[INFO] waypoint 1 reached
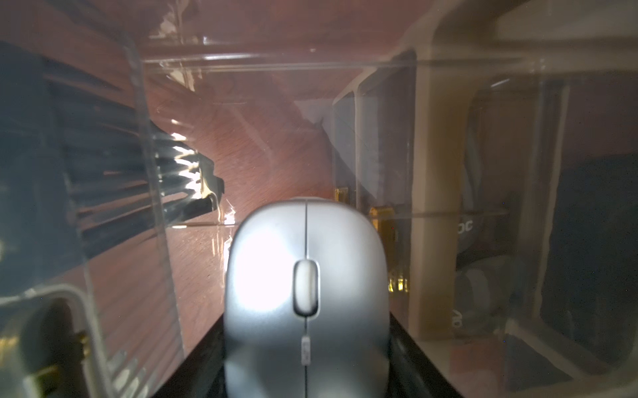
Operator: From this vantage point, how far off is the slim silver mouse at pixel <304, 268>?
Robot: 3.1 in
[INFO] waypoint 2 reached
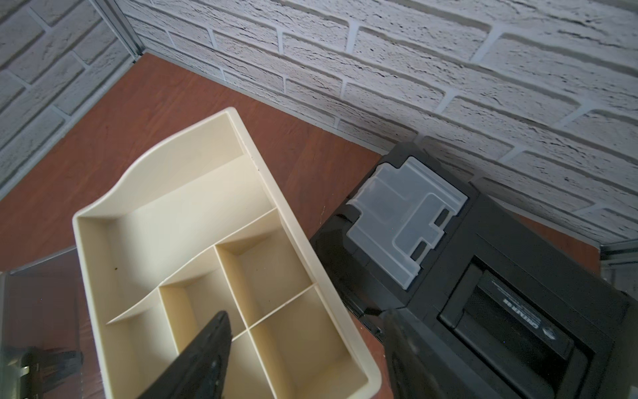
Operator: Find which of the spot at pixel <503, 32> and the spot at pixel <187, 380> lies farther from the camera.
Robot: The spot at pixel <503, 32>
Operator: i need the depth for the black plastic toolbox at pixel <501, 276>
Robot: 8.9 in
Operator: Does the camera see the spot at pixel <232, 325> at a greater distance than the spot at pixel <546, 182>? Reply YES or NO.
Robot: NO
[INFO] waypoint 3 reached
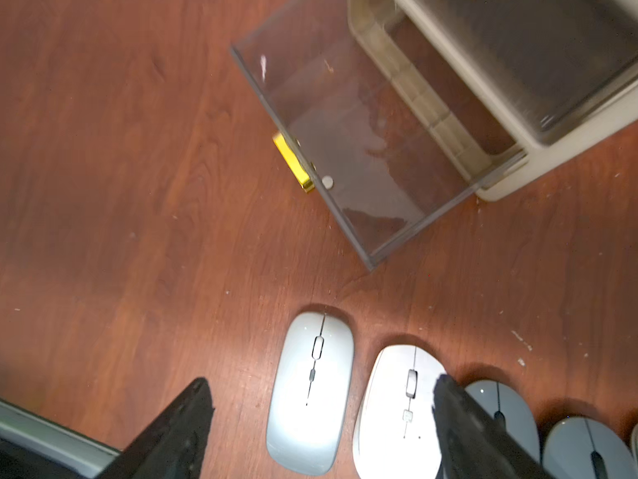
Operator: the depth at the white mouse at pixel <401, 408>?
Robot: 8.0 in
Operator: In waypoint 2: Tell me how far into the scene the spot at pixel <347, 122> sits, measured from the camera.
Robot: 18.2 in
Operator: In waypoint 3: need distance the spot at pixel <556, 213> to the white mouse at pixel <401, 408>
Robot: 7.7 in
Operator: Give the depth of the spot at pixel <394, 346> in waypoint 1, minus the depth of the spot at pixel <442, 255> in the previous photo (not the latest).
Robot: -6.2 in
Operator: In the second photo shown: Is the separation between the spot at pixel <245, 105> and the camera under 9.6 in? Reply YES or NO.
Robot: NO
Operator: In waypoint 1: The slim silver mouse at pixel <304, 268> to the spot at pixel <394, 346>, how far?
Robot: 1.7 in
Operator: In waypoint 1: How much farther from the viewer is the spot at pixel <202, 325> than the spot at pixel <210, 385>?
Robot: 7.2 in
